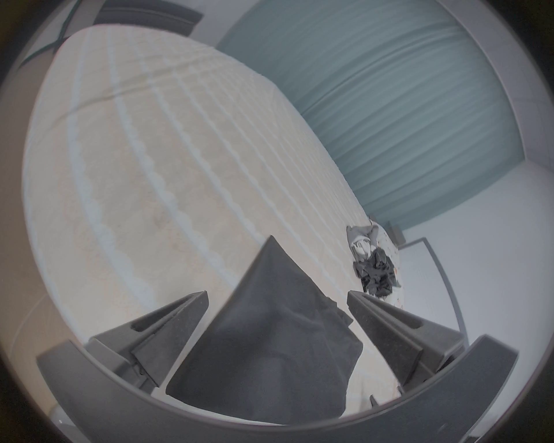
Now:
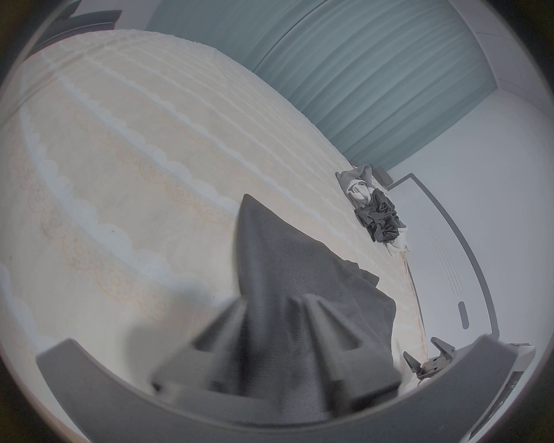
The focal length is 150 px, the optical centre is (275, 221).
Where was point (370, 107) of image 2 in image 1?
[399, 167]
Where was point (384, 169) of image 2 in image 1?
[400, 228]
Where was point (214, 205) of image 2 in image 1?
[252, 237]
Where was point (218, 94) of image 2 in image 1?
[269, 146]
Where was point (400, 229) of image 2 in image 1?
[394, 288]
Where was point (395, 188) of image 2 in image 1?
[406, 248]
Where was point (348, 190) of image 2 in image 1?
[353, 244]
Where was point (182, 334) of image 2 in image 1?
[219, 298]
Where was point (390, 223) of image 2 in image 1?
[385, 280]
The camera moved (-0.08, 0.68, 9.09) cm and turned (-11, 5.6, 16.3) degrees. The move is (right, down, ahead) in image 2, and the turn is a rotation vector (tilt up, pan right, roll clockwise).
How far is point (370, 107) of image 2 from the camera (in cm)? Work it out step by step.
Same point in image 1: (399, 167)
Lens distortion: too large to triangulate
Depth ≈ 103.3 cm
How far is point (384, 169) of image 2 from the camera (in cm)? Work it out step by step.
Same point in image 1: (400, 228)
Lens distortion: too large to triangulate
Depth ≈ 144.2 cm
